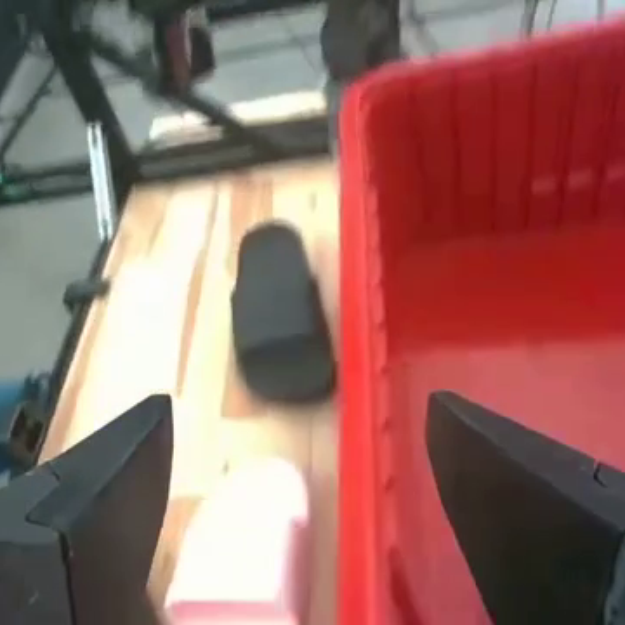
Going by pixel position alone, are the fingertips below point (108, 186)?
Yes.
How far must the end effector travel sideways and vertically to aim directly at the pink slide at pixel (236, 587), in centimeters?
Roughly 1.9 cm left and 25.4 cm down.
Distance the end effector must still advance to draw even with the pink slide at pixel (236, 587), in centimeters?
Approx. 20.1 cm.
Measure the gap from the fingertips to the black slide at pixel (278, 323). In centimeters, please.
I estimate 42.3 cm.
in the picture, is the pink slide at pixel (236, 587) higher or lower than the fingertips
The pink slide at pixel (236, 587) is lower in the picture.
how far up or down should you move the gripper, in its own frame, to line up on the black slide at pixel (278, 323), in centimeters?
Go 13.7 cm down.
